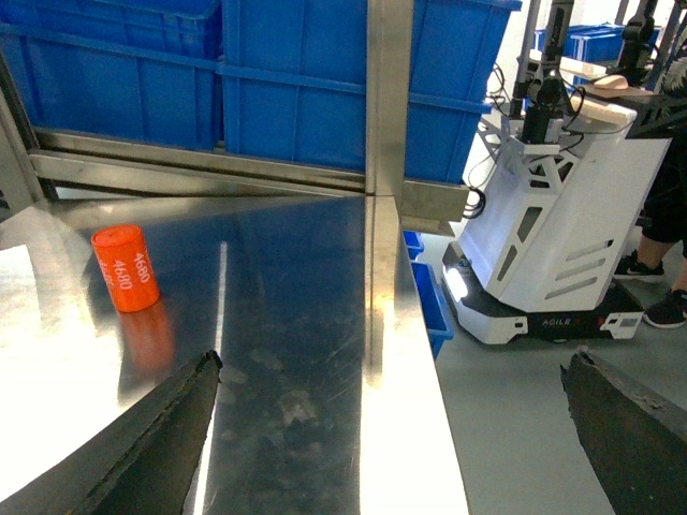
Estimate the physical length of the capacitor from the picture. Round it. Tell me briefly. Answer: I make the capacitor about 0.09 meters.
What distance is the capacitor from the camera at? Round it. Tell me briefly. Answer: I'd say 0.43 meters.
